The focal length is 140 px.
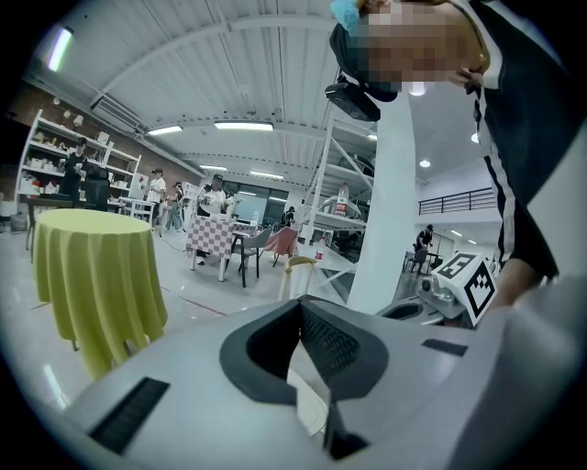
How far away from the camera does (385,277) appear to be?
0.848m

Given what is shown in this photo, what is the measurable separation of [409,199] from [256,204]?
470.6 centimetres

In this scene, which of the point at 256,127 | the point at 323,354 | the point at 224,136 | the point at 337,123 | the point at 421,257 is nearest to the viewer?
the point at 323,354

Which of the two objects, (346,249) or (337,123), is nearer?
(337,123)

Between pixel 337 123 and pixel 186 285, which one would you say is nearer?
pixel 337 123

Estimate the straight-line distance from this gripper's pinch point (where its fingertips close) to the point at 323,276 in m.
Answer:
2.322

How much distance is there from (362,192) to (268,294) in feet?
5.494

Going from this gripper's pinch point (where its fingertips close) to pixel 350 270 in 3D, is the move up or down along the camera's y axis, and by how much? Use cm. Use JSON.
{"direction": "down", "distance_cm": 26.6}

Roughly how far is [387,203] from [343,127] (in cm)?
83.5

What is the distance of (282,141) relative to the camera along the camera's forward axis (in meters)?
3.020

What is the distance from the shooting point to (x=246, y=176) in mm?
4698

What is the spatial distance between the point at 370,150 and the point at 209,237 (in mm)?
2153

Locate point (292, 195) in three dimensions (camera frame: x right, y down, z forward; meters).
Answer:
(-0.149, -1.317, 4.715)

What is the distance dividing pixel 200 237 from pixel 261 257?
1.802m

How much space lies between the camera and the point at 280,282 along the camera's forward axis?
2080 millimetres

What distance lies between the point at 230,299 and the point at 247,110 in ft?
10.319

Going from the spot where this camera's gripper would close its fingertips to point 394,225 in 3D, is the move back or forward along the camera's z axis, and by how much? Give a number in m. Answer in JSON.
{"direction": "forward", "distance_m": 0.728}

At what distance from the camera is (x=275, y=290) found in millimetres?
1764

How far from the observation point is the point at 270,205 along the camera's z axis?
15.768ft

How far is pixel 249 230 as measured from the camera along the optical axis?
2.100 m

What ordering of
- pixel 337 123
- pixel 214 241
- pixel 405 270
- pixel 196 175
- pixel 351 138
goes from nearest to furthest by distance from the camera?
1. pixel 337 123
2. pixel 351 138
3. pixel 214 241
4. pixel 405 270
5. pixel 196 175

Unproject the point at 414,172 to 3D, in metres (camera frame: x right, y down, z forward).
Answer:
(0.891, -0.467, 0.809)

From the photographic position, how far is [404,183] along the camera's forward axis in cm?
82.0

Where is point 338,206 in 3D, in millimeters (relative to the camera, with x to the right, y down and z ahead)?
(363, -236, 1140)

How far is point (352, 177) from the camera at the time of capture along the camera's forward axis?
46.95 inches

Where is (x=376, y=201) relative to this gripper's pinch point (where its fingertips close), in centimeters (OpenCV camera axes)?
(60.3, -30.0, 84.6)

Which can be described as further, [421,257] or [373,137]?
[421,257]
